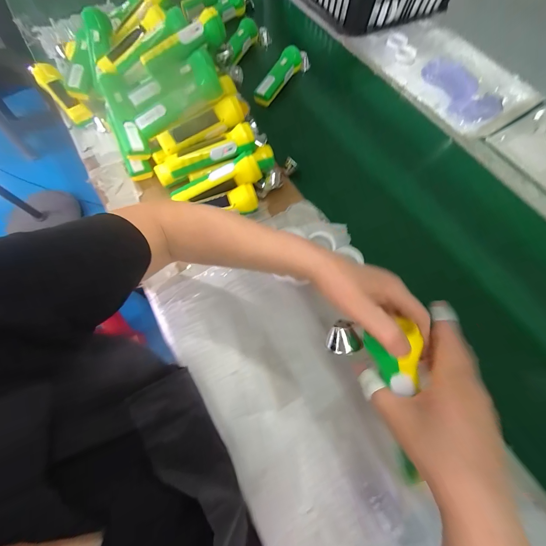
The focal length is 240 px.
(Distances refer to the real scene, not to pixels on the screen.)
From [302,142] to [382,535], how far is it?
0.850 metres

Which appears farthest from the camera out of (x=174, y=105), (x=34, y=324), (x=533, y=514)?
(x=174, y=105)

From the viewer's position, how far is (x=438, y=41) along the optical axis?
70.1 cm

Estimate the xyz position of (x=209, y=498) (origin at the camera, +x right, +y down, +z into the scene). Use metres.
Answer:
(-0.052, 0.185, 0.199)

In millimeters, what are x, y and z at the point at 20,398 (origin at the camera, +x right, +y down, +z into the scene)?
(-154, 77, 149)

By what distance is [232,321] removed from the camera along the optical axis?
0.388 metres

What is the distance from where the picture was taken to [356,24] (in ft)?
2.252

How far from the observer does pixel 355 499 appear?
31.4 centimetres

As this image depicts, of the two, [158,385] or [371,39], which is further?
[371,39]

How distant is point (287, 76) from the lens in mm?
601

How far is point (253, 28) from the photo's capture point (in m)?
0.636

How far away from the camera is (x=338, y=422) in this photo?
1.135 ft

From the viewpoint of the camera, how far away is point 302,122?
71.5 centimetres

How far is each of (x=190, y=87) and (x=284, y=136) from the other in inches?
14.17

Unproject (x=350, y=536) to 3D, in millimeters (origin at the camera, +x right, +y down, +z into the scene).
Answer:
(96, 327, 302)

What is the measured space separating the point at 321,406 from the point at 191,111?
0.537 meters

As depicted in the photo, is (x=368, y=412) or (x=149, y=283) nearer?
(x=368, y=412)

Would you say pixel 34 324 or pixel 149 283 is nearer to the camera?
pixel 34 324

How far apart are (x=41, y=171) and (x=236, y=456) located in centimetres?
174.8

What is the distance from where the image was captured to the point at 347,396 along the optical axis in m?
0.358

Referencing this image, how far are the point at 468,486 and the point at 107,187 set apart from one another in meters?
0.636

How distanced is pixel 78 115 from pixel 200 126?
0.932 ft

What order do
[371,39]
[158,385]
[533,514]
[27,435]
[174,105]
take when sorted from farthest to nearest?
[371,39] → [174,105] → [533,514] → [158,385] → [27,435]
